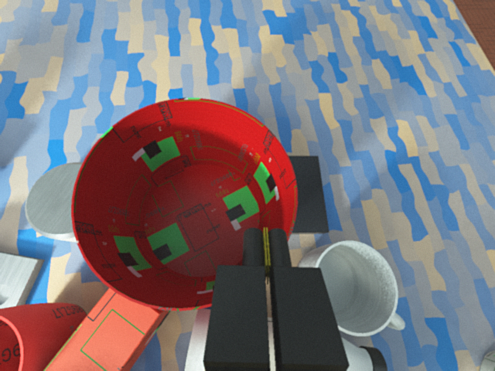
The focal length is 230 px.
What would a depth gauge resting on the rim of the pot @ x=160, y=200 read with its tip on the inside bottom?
Roughly 11.2 centimetres

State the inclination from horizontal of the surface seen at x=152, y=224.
Roughly 0°

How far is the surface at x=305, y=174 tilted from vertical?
Roughly 90°

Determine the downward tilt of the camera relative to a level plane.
Roughly 71°

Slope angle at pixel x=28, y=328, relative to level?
Roughly 90°

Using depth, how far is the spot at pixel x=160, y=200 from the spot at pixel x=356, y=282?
Roughly 25.0 centimetres

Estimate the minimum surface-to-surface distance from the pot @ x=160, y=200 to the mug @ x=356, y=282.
Roughly 4.3 centimetres

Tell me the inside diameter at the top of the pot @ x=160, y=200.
Roughly 16.3 centimetres

